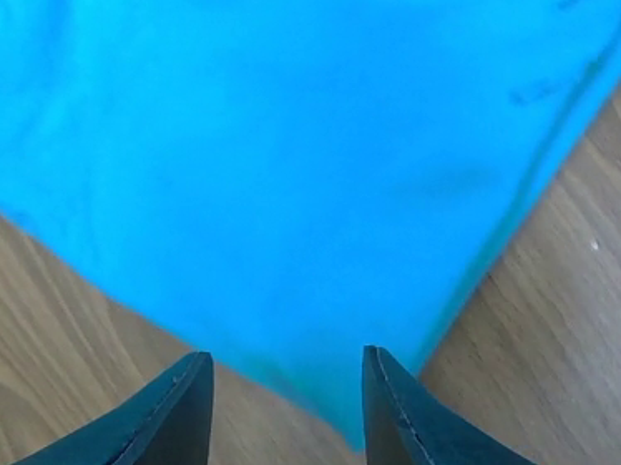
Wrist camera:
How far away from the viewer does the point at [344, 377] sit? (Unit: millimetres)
The depth is 194 mm.

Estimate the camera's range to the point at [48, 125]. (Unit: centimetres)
Maybe 21.1 cm.

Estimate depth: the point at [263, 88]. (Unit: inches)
Depth: 7.6 in.

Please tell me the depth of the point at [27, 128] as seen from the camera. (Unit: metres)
Approximately 0.213 m.

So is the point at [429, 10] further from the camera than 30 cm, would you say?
no

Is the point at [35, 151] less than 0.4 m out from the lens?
yes

